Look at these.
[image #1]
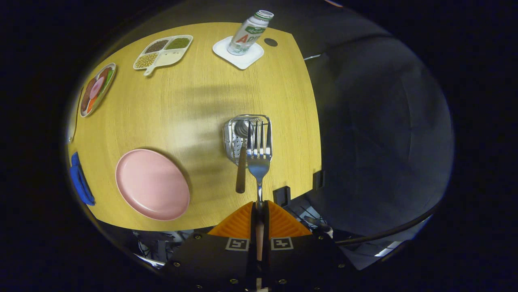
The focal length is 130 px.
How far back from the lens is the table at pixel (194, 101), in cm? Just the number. 26.7
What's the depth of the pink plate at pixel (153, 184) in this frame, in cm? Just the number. 22.7
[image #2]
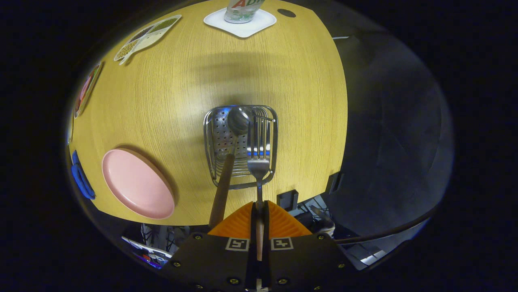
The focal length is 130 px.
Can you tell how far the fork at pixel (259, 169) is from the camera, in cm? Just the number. 15.3
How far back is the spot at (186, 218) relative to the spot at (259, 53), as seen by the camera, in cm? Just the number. 7.9
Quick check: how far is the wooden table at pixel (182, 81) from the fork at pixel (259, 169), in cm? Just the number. 21.1
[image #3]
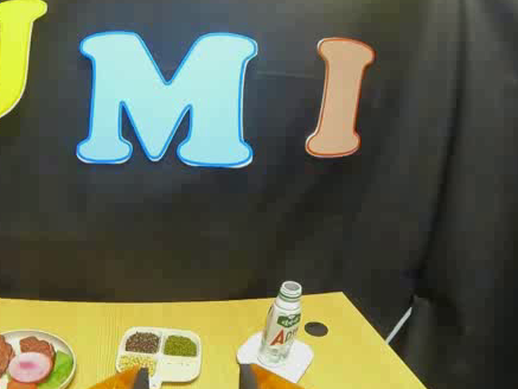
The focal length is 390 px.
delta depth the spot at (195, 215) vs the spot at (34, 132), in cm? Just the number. 16.8
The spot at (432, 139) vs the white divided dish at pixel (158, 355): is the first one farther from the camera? Yes.
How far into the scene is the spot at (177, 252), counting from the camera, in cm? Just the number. 84.3
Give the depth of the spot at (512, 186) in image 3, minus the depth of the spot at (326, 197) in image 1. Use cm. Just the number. -33.3
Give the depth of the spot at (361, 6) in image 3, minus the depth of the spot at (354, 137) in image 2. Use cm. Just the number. 12.1
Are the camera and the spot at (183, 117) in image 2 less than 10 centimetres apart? No.
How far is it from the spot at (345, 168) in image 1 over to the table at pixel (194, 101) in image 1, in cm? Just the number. 98.7
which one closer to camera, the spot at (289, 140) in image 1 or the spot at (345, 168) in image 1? spot at (289, 140) in image 1
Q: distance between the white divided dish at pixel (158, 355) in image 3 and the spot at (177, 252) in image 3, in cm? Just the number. 27.0
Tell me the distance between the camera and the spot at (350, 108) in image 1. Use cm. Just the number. 59.3
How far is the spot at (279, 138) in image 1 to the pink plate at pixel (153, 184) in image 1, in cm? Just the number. 37.8
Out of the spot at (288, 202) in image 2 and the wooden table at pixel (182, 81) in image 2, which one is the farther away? spot at (288, 202) in image 2
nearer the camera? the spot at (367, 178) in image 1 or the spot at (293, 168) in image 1 spot at (293, 168) in image 1
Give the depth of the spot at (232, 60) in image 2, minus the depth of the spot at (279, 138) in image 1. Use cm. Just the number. -20.9
